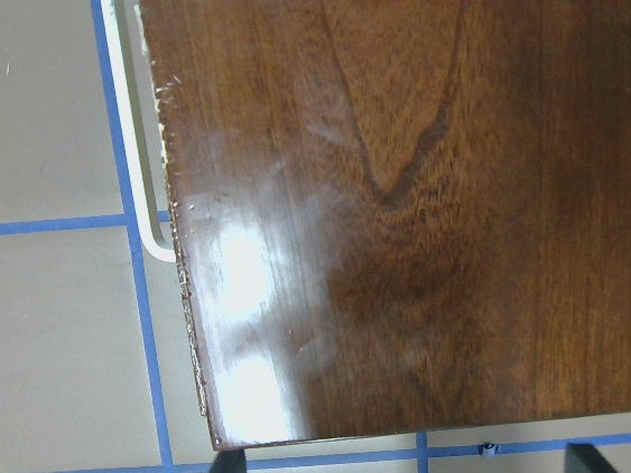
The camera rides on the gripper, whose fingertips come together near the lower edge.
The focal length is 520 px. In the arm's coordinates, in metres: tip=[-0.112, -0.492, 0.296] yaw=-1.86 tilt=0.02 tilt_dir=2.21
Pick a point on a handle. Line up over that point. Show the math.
Handle: at (148, 224)
Spot straight below the gripper: (390, 365)
Error right in the picture ~ -0.135 m
Error up in the picture ~ 0.069 m
Picture right, in the arm's axes = (cos(yaw), sin(yaw)) = (cos(-1.86), sin(-1.86)) = (-0.285, -0.958)
Picture up, in the arm's axes = (-sin(yaw), cos(yaw)) = (0.958, -0.285)
Move = error right * picture right + error up * picture up = -0.135 * (-0.285, -0.958) + 0.069 * (0.958, -0.285) = (0.105, 0.110) m
Goal = tip + move = (-0.112, -0.492) + (0.105, 0.110) = (-0.007, -0.382) m
Length of the move = sqrt(0.105**2 + 0.110**2) = 0.152 m
Lined up before the move (within 0.02 m)? 0.152 >= 0.02, so no
